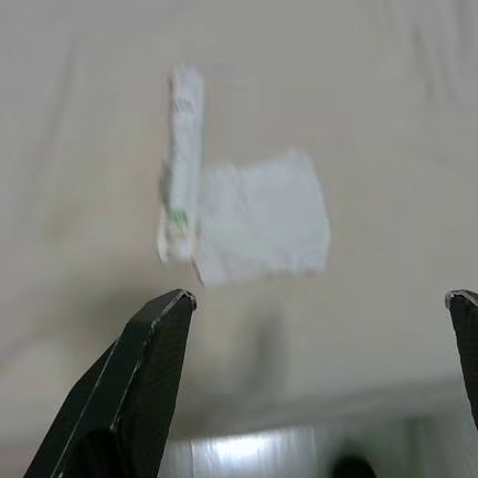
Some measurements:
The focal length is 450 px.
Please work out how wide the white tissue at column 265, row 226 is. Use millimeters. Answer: 88
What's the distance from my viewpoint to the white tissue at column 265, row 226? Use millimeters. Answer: 308
